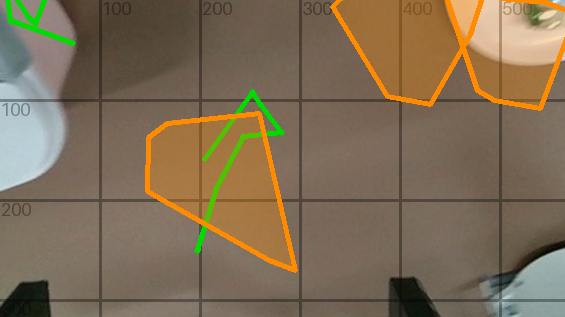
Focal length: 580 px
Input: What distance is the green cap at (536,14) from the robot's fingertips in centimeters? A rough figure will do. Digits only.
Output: 43
